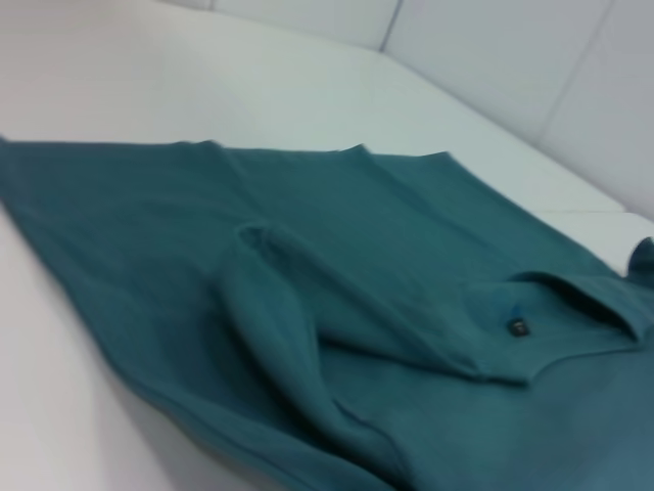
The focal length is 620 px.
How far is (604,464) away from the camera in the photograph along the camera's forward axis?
0.349m

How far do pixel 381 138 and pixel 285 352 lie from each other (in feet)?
1.574

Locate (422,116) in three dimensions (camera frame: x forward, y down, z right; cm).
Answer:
(93.3, -20.0, 15.2)

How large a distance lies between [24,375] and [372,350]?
0.184 m

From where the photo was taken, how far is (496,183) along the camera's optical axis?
76.9 cm

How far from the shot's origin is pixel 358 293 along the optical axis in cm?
40.4

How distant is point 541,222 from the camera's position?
0.667m

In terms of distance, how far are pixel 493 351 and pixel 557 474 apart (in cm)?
9.5

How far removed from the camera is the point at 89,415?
26.2 centimetres

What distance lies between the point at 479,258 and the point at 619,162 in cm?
51.9

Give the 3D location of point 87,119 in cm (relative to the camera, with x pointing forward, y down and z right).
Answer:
(50.9, -10.6, -18.9)

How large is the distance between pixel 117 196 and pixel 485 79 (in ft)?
2.765

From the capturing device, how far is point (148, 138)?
518 millimetres

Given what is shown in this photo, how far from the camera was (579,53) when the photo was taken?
0.970 meters

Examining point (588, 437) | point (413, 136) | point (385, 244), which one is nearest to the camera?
point (588, 437)

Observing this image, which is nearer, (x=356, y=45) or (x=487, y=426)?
(x=487, y=426)

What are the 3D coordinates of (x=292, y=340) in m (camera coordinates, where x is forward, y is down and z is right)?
(0.338, 0.049, -0.015)

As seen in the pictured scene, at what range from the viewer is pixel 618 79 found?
92.7 centimetres

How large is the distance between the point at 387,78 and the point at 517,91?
8.56 inches

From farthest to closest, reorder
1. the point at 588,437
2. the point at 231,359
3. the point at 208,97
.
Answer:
the point at 208,97
the point at 588,437
the point at 231,359

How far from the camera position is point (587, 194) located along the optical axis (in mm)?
882

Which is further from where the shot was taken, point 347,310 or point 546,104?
point 546,104

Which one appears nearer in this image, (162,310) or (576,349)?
(162,310)
